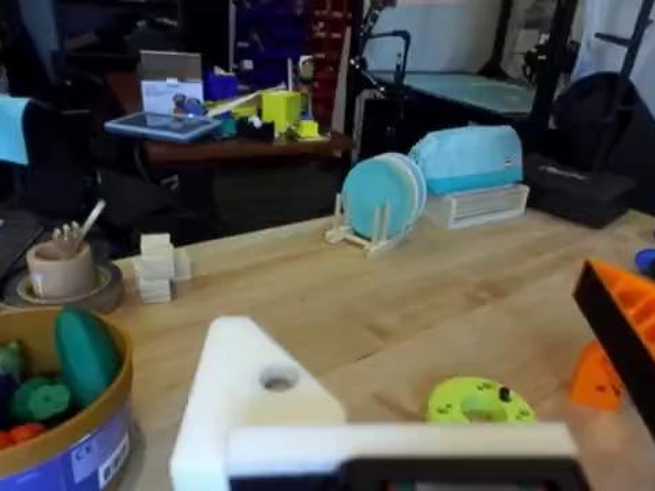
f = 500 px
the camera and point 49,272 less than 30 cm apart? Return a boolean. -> False
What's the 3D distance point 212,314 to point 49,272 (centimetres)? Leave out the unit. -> 16
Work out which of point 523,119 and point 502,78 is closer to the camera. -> point 523,119
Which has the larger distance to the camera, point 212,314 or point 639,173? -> point 639,173
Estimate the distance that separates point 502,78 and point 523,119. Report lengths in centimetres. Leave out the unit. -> 106
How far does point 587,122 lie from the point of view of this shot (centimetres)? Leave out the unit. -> 160
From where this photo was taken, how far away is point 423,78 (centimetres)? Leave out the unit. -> 248
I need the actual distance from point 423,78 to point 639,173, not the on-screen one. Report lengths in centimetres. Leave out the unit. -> 118
